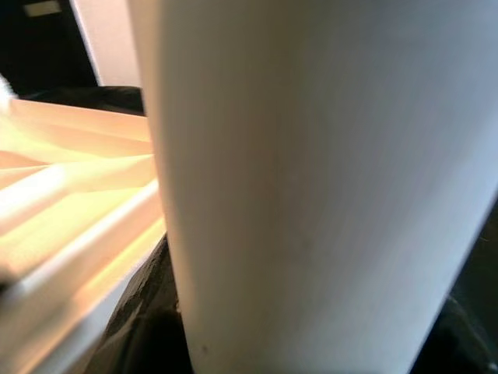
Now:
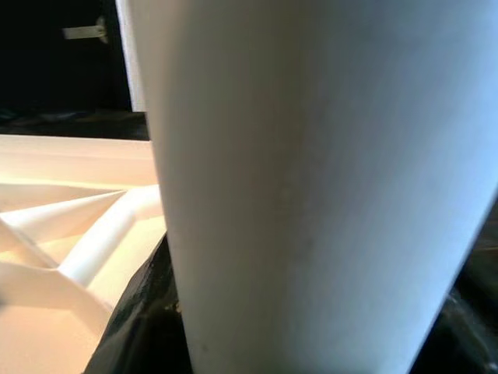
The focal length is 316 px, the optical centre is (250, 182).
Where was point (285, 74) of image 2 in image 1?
out of view
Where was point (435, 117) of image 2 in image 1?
out of view
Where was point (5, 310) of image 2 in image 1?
out of view
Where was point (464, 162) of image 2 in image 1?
out of view
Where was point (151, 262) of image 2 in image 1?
on the gripper
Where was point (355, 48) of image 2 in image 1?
out of view
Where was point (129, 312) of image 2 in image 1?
on the gripper
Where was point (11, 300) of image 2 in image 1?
out of view
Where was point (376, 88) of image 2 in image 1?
out of view
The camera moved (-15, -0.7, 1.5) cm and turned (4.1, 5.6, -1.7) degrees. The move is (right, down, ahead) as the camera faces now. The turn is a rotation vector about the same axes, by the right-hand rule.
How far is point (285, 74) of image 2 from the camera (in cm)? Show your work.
Match in image 1: out of view, so can't triangulate
Estimated depth ≈ 3.9 cm
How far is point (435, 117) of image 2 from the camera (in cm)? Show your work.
Match in image 1: out of view, so can't triangulate
Estimated depth ≈ 4.2 cm
